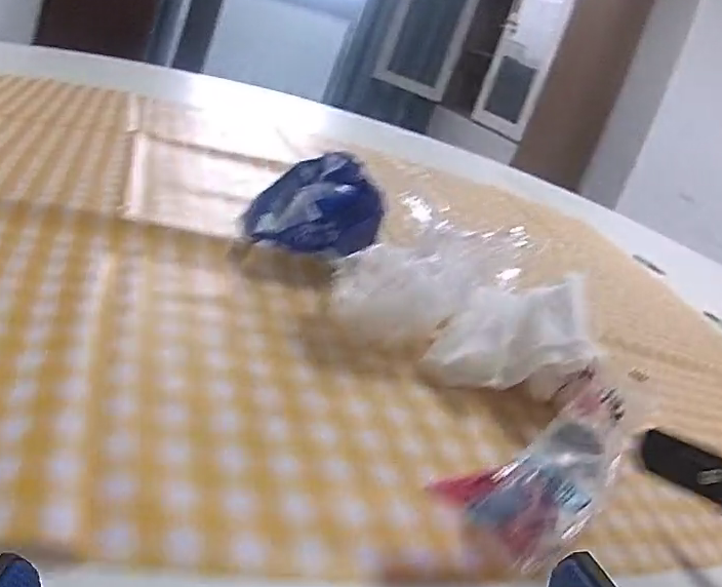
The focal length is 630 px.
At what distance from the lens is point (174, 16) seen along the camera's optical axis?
308.9 cm

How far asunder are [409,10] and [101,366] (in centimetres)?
346.7

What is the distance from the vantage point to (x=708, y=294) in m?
1.091

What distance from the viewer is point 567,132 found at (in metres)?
2.706

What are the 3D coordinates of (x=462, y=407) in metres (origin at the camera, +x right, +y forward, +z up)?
(0.054, 0.329, -0.060)

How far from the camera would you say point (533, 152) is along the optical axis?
2.709m

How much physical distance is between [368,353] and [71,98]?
0.563 metres

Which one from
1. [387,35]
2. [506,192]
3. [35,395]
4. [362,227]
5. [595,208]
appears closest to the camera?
[35,395]

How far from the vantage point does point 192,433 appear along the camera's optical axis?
0.765 feet

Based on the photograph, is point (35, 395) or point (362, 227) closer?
point (35, 395)

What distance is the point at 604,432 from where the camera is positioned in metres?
0.314

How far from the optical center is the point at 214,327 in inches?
12.26

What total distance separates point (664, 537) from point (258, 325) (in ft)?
0.801

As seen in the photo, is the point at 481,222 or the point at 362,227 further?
the point at 481,222

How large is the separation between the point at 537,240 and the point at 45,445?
0.717 m

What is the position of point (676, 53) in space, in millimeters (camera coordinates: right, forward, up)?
(1367, 2355, 1071)

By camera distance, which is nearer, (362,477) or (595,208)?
(362,477)

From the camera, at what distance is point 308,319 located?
35.7 cm

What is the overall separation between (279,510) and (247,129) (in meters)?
0.660

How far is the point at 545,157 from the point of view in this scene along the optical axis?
273.3 centimetres

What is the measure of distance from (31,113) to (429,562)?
59.6 cm

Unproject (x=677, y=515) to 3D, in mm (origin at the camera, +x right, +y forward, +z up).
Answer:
(184, 311, -118)

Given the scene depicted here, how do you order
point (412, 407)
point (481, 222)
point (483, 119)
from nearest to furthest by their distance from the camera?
point (412, 407) < point (481, 222) < point (483, 119)
